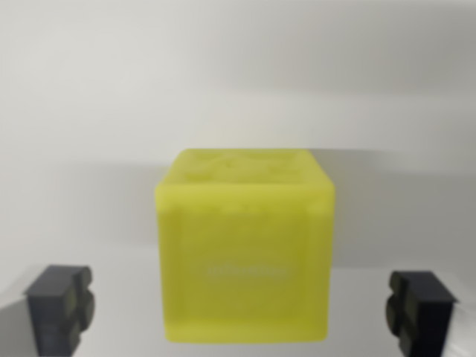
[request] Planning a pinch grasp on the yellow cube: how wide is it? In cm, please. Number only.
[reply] 5.3
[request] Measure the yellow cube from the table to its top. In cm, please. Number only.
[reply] 5.4
